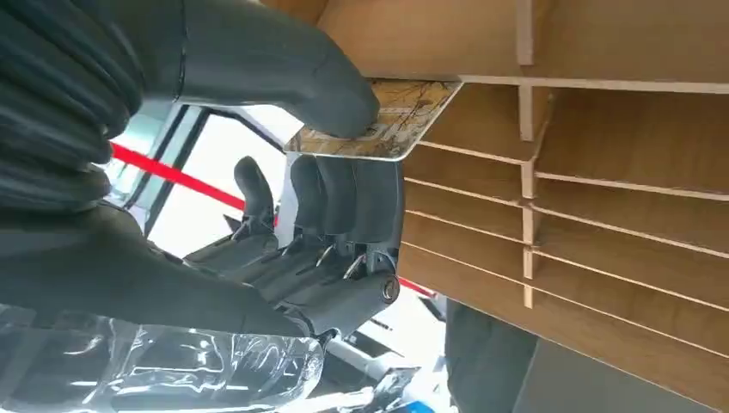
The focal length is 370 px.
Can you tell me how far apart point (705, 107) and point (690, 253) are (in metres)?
0.05

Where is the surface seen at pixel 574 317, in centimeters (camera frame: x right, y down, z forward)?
(10.5, 5.5, 18.5)

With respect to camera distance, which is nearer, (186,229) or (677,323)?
(677,323)

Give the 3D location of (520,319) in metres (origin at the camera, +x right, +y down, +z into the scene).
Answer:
(0.083, 0.059, 0.198)

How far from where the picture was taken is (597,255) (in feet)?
0.48

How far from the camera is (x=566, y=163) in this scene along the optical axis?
12.3 centimetres

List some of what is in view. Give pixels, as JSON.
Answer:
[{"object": "patterned beige card", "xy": [382, 122]}]

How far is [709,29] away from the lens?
0.302 ft

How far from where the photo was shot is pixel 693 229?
11.6 centimetres

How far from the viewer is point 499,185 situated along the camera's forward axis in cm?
15.2

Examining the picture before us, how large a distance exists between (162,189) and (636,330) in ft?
11.94

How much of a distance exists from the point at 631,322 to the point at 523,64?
0.12 metres

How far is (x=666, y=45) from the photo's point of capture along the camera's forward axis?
0.10 m

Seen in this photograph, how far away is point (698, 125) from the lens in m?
0.11

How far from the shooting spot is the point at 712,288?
0.13 metres

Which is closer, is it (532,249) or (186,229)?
(532,249)

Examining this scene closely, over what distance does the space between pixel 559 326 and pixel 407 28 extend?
0.16 meters

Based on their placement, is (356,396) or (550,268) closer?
(550,268)
